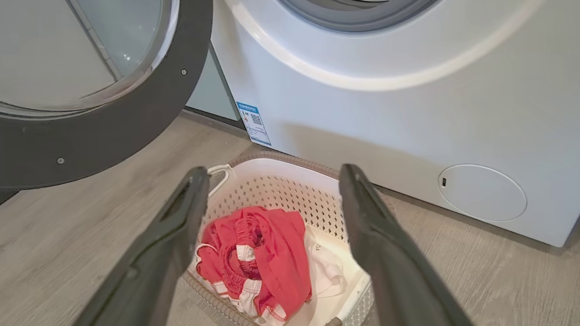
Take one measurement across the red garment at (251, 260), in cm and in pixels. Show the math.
Real size: about 14.4 cm
Opposite edges: (246, 208), (257, 315)
Size in the image = sqrt((257 - 246)^2 + (315 - 208)^2) = 108 px
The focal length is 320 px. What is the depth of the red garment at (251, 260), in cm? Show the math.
Depth = focal length * real size / size in the image = 320 * 14.4 / 108 = 42.7 cm
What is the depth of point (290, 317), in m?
0.391
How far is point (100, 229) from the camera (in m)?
0.708
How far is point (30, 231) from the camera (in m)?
0.770
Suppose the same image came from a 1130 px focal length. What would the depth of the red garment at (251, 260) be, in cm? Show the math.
Depth = focal length * real size / size in the image = 1130 * 14.4 / 108 = 150.7 cm
